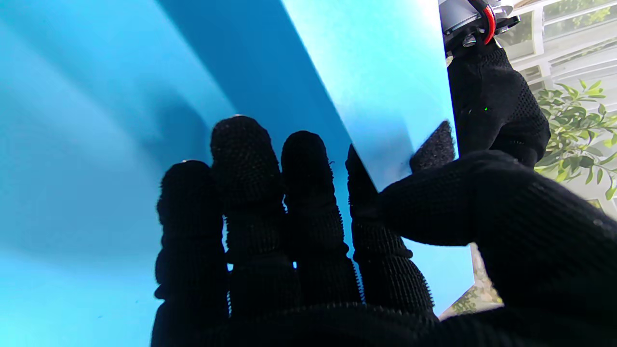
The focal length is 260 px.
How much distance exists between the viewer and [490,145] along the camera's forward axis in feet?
0.613

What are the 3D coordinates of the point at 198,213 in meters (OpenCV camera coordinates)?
(-0.042, 0.015, 0.094)

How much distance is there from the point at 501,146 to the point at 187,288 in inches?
9.00

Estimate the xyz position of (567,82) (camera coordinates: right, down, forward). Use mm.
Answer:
(575, -202, 591)

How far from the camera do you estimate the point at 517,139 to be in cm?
20.0

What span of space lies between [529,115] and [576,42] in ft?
2.384

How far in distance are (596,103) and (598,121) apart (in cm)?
5.3

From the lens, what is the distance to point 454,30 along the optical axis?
0.681 ft

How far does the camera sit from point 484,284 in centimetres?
43.6

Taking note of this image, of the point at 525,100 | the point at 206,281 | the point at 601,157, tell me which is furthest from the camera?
the point at 601,157

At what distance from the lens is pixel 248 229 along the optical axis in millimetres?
90

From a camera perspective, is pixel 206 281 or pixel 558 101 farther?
pixel 558 101

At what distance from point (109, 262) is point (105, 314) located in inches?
1.43

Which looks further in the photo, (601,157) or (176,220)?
(601,157)

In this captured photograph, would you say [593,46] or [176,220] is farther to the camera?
[593,46]

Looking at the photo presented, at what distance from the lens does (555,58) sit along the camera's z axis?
0.655 meters

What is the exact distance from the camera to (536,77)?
0.645 m

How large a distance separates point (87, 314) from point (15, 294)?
42 millimetres

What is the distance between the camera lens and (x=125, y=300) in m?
0.193

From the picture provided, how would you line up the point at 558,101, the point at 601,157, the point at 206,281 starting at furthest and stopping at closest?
the point at 558,101, the point at 601,157, the point at 206,281

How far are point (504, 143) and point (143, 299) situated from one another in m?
0.305

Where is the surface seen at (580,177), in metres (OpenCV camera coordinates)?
(0.457, 0.011, 0.446)

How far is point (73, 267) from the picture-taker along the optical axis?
0.554ft
